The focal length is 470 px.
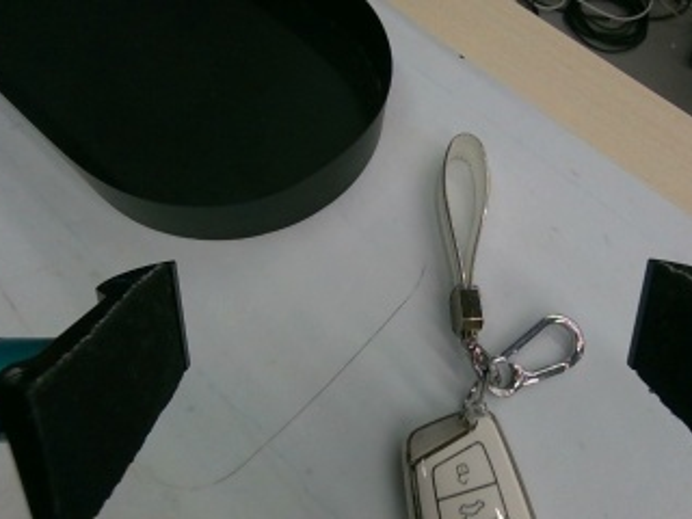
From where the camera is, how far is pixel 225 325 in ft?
0.621

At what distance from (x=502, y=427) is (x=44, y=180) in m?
0.222

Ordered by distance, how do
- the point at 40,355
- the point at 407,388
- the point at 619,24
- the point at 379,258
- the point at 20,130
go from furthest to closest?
1. the point at 619,24
2. the point at 20,130
3. the point at 379,258
4. the point at 407,388
5. the point at 40,355

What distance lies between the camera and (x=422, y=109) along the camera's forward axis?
23.8cm

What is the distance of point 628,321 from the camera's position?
7.67 inches

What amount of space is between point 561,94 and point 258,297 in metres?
0.211

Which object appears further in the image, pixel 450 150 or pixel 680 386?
pixel 450 150

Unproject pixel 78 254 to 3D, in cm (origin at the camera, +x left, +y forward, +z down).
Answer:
(11.2, 20.0, -0.2)

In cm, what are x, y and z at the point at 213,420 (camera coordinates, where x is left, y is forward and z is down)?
(4.9, 17.4, 6.0)

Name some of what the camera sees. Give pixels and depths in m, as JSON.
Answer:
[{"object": "white key fob", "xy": [468, 474], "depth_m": 0.155}]

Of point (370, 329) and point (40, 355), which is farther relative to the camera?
point (370, 329)

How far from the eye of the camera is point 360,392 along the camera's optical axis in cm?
18.0

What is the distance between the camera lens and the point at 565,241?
0.687 feet

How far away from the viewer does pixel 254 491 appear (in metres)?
0.165

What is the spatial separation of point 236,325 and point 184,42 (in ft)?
0.524

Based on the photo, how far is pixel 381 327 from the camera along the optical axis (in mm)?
191

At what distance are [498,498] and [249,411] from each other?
0.091 m

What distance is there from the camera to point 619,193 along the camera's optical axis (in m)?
0.221
